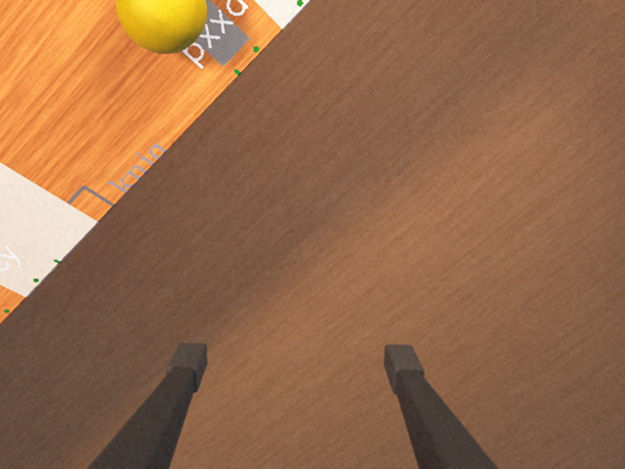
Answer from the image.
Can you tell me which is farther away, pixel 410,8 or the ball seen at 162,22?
Farther: pixel 410,8
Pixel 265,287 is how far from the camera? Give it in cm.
Its depth is about 149.5 centimeters.
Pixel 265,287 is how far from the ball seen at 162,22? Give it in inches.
Straight line: 46.9 inches.
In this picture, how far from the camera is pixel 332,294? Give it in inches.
Somewhere near 61.5 inches.
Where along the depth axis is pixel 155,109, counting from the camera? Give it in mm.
Estimated at 424 millimeters.
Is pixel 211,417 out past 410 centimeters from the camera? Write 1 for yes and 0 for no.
0
